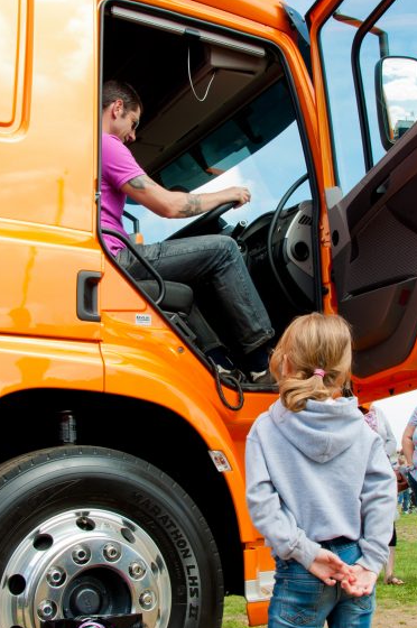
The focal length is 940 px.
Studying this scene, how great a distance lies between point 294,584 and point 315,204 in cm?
211

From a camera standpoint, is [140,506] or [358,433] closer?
[358,433]

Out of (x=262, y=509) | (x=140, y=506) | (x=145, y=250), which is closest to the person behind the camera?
(x=262, y=509)

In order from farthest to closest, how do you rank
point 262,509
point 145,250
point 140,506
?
1. point 145,250
2. point 140,506
3. point 262,509

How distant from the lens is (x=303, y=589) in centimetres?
258

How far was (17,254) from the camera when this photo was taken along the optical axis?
3.11 m

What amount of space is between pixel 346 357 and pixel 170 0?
71.0 inches

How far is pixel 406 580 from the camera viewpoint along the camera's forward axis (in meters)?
7.71

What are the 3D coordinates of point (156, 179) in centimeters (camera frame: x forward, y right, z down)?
(528, -29, -75)

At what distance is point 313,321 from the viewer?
275cm

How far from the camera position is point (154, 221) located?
166 inches

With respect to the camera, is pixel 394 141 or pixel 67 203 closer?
pixel 67 203

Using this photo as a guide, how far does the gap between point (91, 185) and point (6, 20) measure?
25.3 inches

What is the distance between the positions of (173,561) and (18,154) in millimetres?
1516

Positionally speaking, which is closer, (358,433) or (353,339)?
(358,433)

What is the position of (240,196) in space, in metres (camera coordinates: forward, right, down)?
(4.14, 0.14, -0.52)

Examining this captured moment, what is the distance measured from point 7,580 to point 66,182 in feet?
4.47

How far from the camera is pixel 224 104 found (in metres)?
4.62

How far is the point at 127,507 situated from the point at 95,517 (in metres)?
0.12

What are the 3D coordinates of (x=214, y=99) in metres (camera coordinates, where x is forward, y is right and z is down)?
(4.58, 0.03, -1.04)

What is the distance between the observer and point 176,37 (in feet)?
13.3

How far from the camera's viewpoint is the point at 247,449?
271 cm

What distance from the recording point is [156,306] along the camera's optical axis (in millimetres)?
3505
